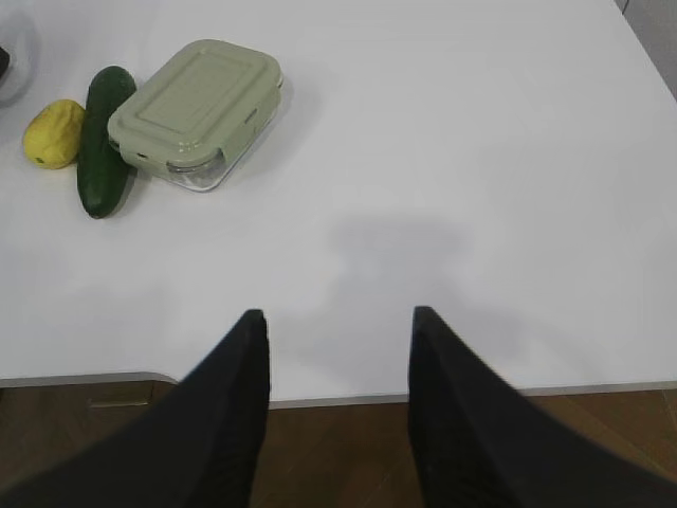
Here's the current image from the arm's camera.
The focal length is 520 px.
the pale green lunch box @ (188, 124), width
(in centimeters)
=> Just about 14.0 cm.
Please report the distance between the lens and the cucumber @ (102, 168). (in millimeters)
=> Estimated at 415 mm.
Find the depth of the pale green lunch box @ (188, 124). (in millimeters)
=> Estimated at 402 mm.
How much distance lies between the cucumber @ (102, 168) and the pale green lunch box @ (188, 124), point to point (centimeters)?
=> I'd say 8.1 cm.
